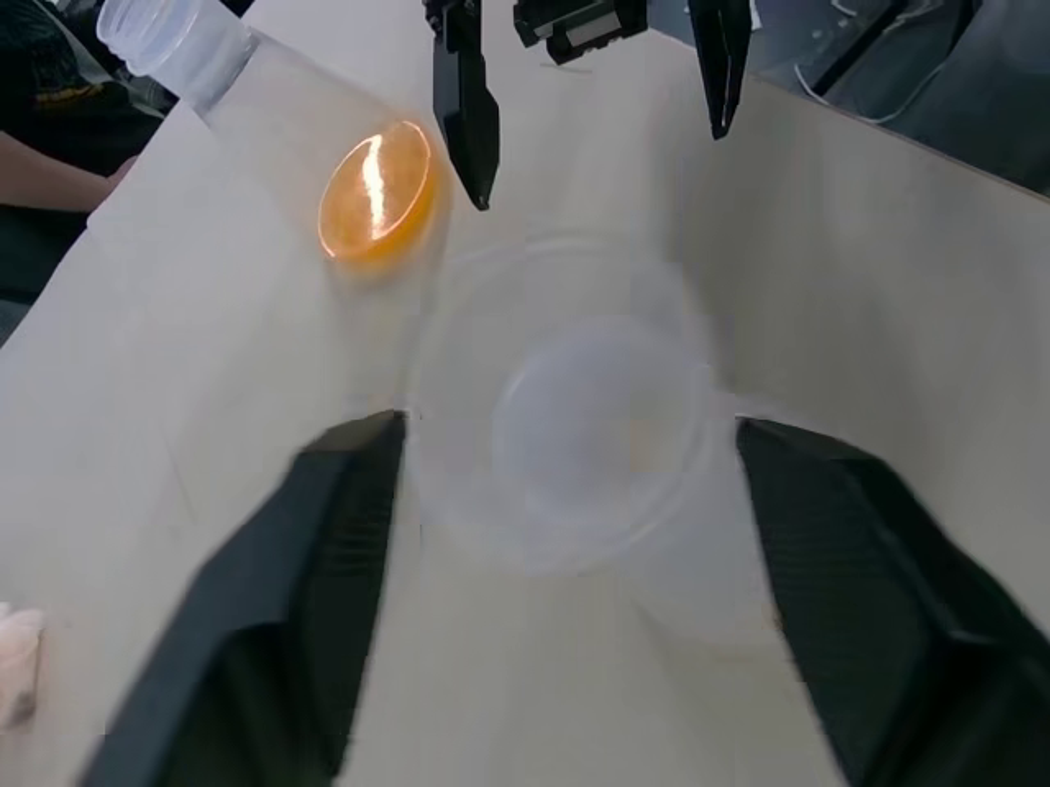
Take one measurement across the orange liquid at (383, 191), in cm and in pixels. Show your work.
Physical size: about 10.3 cm
Opposite edges: (346, 266), (416, 126)
Apparent size = sqrt((416 - 346)^2 + (266 - 126)^2) = 157 px
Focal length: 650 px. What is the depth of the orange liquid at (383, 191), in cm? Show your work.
Distance from the camera = focal length * physical size / apparent size = 650 * 10.3 / 157 = 42.6 cm
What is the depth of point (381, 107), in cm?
47.1
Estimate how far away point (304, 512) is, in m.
0.07
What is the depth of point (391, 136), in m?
0.44
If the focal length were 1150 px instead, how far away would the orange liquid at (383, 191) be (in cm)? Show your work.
Distance from the camera = focal length * physical size / apparent size = 1150 * 10.3 / 157 = 75.4 cm
